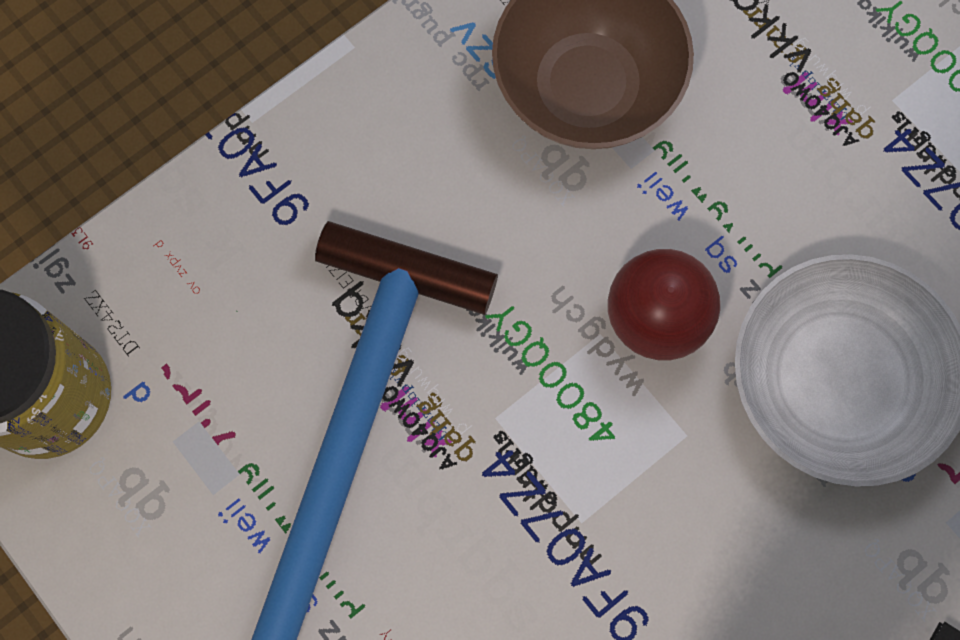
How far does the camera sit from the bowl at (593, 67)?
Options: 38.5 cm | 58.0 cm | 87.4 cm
87.4 cm
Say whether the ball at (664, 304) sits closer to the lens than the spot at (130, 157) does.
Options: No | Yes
Yes
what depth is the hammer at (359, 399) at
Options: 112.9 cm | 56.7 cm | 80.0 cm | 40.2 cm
80.0 cm
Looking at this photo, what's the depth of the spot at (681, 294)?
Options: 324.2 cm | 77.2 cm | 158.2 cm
77.2 cm
